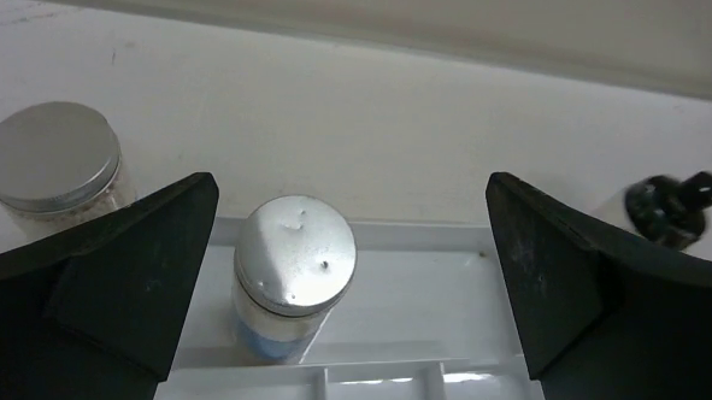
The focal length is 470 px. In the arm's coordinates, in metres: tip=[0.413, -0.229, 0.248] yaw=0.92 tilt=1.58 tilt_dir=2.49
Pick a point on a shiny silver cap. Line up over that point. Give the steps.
Shiny silver cap: at (296, 252)
Going straight down, the gripper lands at: (305, 286)
Error right in the picture ≈ -0.005 m
Error up in the picture ≈ 0.015 m
Picture right, in the arm's axes = (cos(yaw), sin(yaw)) = (cos(0.92), sin(0.92)) = (0.606, 0.796)
Picture up, in the arm's axes = (-sin(yaw), cos(yaw)) = (-0.796, 0.606)
Move = error right × picture right + error up × picture up = -0.005 × (0.606, 0.796) + 0.015 × (-0.796, 0.606) = (-0.015, 0.005) m
New position = tip + move = (0.413, -0.229) + (-0.015, 0.005) = (0.398, -0.224) m
Length of the move = √((-0.015)² + 0.005²) = 0.016 m
Lined up already (within 0.02 m)? 0.016 < 0.02, so yes
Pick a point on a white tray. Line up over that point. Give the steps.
White tray: at (419, 339)
Going straight down, the gripper lands at: (305, 286)
Error right in the picture ≈ 0.110 m
Error up in the picture ≈ 0.024 m, after correcting for the viewing angle (in raw pixels, the point is below the landing spot)
Picture right, in the arm's axes = (cos(yaw), sin(yaw)) = (cos(0.92), sin(0.92)) = (0.606, 0.796)
Picture up, in the arm's axes = (-sin(yaw), cos(yaw)) = (-0.796, 0.606)
Move = error right × picture right + error up × picture up = 0.110 × (0.606, 0.796) + 0.024 × (-0.796, 0.606) = (0.048, 0.102) m
New position = tip + move = (0.413, -0.229) + (0.048, 0.102) = (0.461, -0.127) m
Length of the move = √(0.048² + 0.102²) = 0.113 m
Lined up already (within 0.02 m)? 0.113 ≥ 0.02, so no
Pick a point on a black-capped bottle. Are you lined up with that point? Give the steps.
Black-capped bottle: at (660, 209)
Going straight down, the gripper lands at: (305, 286)
Error right in the picture ≈ 0.269 m
Error up in the picture ≈ 0.097 m
Picture right, in the arm's axes = (cos(yaw), sin(yaw)) = (cos(0.92), sin(0.92)) = (0.606, 0.796)
Picture up, in the arm's axes = (-sin(yaw), cos(yaw)) = (-0.796, 0.606)
Move = error right × picture right + error up × picture up = 0.269 × (0.606, 0.796) + 0.097 × (-0.796, 0.606) = (0.086, 0.273) m
New position = tip + move = (0.413, -0.229) + (0.086, 0.273) = (0.499, 0.044) m
Length of the move = √(0.086² + 0.273²) = 0.286 m
Lined up (within 0.02 m)? 0.286 ≥ 0.02, so no
